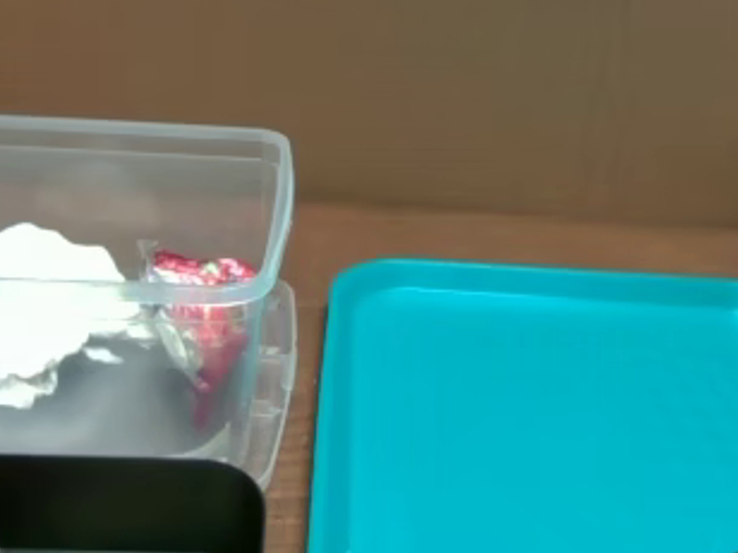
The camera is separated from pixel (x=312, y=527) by 0.301m.
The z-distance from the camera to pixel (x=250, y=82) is 0.588m.
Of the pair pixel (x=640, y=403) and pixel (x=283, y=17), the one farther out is pixel (x=283, y=17).
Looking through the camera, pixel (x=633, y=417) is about 0.403m away.
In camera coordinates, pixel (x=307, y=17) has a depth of 0.563m.
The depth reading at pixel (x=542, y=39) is 0.569m.
